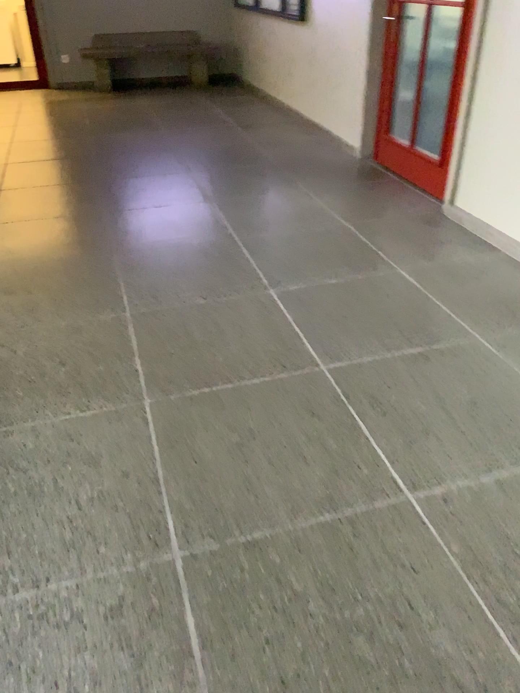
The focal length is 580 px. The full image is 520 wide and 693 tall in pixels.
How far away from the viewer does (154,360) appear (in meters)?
2.30

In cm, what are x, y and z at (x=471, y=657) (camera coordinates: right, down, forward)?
(47, 71, 129)

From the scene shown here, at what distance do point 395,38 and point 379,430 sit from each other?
321cm

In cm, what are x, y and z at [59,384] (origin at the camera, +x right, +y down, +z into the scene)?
(-75, 17, 217)

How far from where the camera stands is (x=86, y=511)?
166cm

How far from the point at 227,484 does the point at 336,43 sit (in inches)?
172

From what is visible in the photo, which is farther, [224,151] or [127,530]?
[224,151]

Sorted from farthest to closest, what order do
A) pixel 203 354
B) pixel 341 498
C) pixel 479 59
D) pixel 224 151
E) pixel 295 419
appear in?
1. pixel 224 151
2. pixel 479 59
3. pixel 203 354
4. pixel 295 419
5. pixel 341 498

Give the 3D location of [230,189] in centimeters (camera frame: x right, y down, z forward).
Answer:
(-20, -106, 407)

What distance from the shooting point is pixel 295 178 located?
4250 millimetres

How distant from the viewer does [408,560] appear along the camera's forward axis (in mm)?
1511

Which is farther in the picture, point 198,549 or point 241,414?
point 241,414

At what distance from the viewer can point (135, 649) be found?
52.0 inches

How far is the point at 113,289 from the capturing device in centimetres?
281

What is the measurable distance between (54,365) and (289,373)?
0.93m

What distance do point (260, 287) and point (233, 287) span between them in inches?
5.2

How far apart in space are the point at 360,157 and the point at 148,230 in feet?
6.63

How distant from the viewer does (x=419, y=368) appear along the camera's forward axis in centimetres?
222

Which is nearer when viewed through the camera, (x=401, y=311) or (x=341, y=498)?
(x=341, y=498)

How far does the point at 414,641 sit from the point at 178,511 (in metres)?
0.70

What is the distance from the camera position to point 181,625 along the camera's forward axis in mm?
1368

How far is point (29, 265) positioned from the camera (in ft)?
10.1

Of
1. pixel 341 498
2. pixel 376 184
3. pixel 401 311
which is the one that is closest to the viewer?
pixel 341 498
